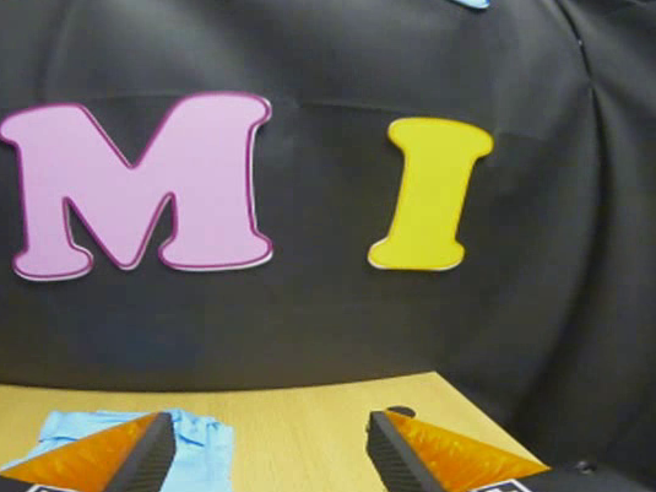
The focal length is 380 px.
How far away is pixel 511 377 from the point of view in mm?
706

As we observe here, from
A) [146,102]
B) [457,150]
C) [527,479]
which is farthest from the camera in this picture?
[457,150]

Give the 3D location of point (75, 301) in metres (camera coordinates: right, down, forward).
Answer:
(-0.378, 0.087, 0.460)

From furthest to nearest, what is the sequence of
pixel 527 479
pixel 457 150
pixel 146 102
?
1. pixel 457 150
2. pixel 146 102
3. pixel 527 479

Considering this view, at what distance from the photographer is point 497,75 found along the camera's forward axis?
0.508 m

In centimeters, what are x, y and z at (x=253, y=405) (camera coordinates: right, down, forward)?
(-12.5, 32.0, 59.5)

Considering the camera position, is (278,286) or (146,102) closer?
(146,102)

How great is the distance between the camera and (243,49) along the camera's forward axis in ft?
1.324

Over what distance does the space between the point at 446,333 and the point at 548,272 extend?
25.9cm

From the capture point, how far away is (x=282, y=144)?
1.532 feet

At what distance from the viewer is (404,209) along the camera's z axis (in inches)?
21.62

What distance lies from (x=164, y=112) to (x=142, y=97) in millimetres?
39

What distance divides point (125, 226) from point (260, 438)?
0.422 meters

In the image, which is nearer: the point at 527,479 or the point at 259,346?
the point at 527,479

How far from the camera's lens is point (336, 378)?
2.175 feet

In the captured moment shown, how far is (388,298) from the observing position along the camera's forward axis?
0.610m

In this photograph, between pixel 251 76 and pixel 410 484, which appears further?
pixel 251 76

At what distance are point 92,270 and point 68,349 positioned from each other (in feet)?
0.631

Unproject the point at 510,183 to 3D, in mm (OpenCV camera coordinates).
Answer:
(329, -133, 586)

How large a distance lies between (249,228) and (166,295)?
0.167 meters

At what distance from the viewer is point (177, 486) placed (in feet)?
1.194

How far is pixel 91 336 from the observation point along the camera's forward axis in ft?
1.615

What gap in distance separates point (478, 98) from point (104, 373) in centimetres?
83.1
